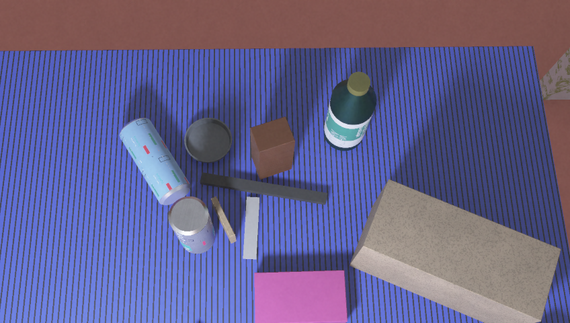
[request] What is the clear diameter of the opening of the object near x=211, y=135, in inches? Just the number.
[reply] 3
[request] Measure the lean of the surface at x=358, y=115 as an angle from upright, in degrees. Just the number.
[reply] 28
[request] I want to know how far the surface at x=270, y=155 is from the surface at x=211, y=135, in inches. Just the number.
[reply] 6
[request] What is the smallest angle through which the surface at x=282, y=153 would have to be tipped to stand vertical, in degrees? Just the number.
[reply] 0
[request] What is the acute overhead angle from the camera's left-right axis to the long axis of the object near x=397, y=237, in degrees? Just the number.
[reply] 23
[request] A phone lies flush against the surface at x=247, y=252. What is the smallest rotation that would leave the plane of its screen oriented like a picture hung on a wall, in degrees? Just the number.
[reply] 90
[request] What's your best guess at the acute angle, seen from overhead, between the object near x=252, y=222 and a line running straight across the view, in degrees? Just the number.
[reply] 88
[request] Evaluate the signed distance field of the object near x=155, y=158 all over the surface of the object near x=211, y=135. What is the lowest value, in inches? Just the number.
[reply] 1
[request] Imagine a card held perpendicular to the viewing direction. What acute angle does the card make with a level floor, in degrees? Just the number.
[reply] 19
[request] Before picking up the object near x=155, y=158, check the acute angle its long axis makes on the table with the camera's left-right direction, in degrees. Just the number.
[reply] 57
